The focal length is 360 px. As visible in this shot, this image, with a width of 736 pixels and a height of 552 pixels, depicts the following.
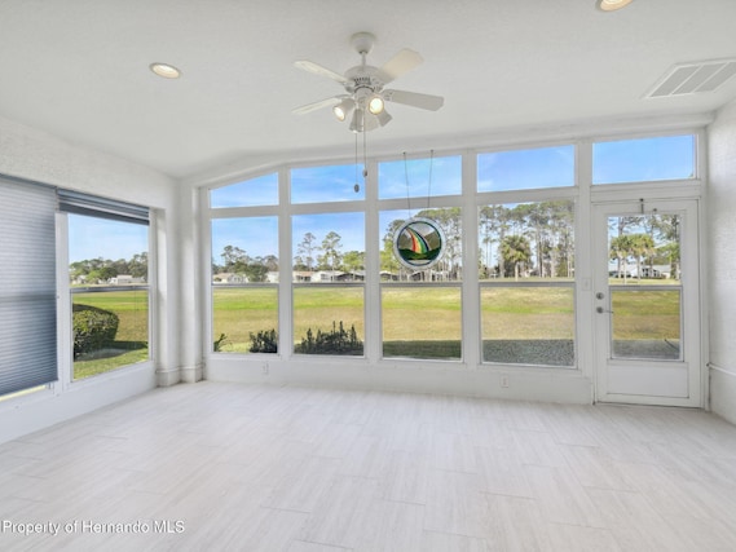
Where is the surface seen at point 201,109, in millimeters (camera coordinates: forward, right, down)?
(3116, -1455, -1452)

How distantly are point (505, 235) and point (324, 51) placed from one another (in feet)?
8.91

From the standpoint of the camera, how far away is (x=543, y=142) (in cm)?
396

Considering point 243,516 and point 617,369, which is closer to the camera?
point 243,516

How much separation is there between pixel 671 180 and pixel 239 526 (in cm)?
478

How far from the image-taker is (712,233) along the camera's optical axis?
3555mm

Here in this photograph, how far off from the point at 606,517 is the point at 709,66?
3145 mm

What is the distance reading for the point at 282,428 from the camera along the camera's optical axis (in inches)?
129

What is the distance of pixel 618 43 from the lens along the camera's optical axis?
234 cm

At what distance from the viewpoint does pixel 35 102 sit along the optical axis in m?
2.78

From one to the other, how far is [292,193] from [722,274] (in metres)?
4.59

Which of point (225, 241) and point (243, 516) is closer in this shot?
point (243, 516)

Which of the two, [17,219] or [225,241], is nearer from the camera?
[17,219]

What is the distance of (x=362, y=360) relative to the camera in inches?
174

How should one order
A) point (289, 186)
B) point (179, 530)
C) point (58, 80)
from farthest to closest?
point (289, 186), point (58, 80), point (179, 530)

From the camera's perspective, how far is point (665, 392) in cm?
370

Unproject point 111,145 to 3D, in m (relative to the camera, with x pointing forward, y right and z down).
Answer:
(3.68, -2.65, -1.35)

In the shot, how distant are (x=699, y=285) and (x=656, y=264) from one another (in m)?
0.41

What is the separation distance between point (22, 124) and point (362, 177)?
325 centimetres

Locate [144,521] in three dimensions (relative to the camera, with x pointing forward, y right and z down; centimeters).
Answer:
(205, -128, 141)

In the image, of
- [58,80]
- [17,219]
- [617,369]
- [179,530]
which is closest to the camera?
[179,530]

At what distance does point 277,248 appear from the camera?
186 inches

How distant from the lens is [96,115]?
3058 mm
